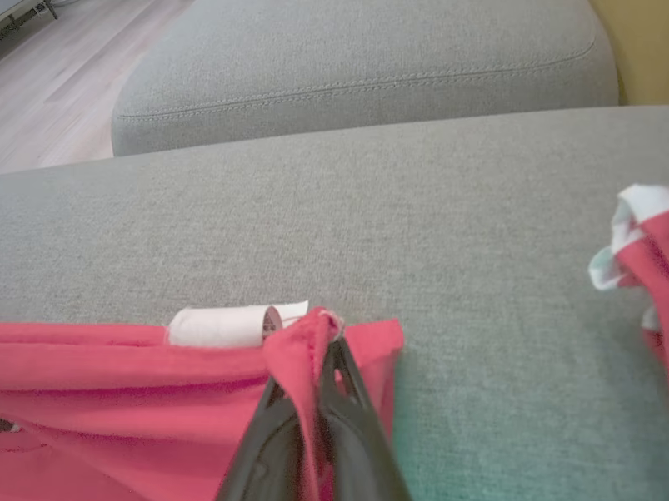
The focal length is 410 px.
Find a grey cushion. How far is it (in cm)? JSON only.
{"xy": [293, 56], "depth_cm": 41.0}
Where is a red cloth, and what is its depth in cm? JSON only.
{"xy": [74, 497], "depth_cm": 13.2}
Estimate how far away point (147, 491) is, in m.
0.119
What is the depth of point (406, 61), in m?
0.374
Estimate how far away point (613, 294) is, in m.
0.149
